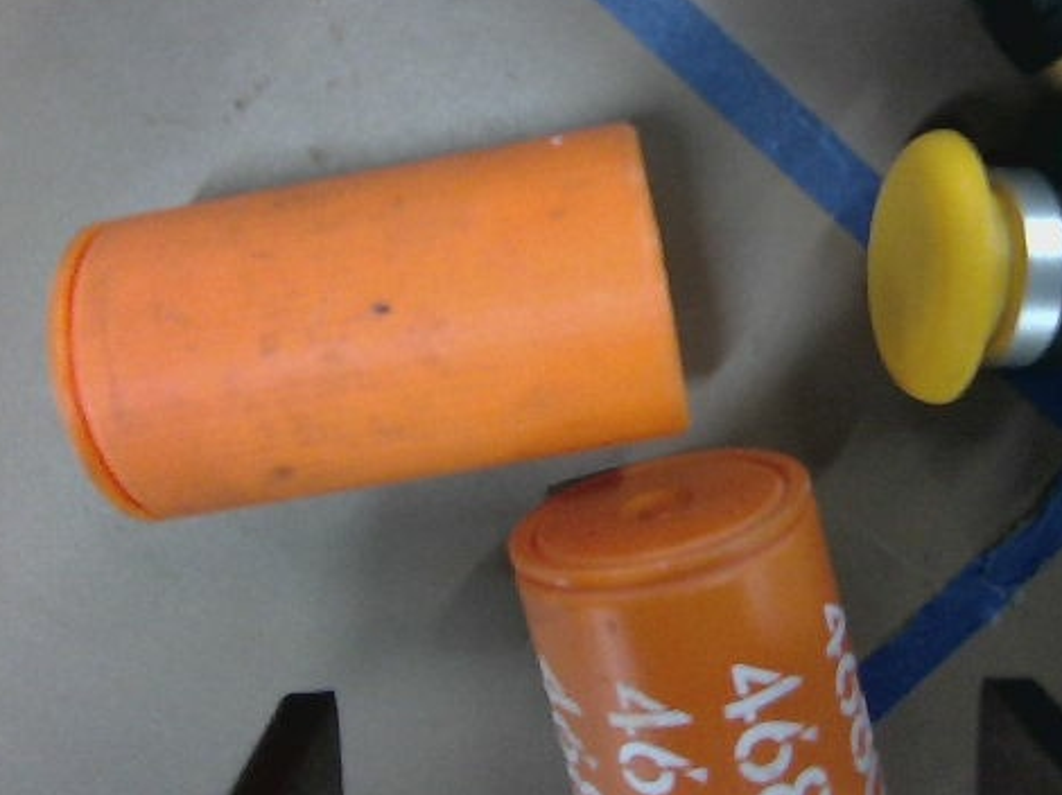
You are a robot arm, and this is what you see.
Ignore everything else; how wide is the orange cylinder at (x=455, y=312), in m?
0.04m
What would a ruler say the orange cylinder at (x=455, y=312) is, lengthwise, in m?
0.08m
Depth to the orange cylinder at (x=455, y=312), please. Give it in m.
0.13m
